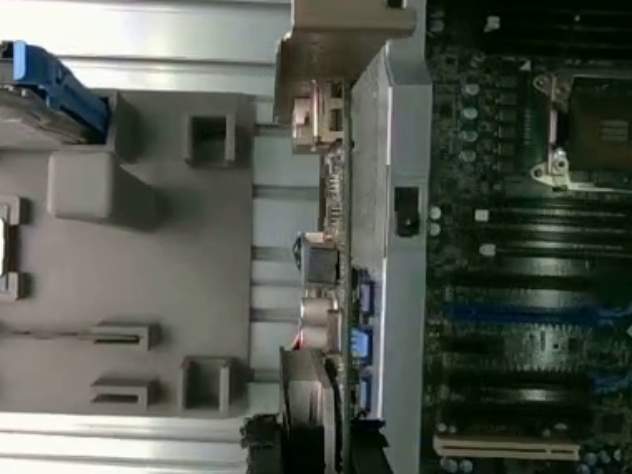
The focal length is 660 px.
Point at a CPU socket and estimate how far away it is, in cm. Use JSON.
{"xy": [614, 118], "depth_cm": 40.2}
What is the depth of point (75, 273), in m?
0.41
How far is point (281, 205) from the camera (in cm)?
42.2
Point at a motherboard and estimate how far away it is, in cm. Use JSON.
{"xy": [621, 223], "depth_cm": 40.2}
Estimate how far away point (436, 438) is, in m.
0.40
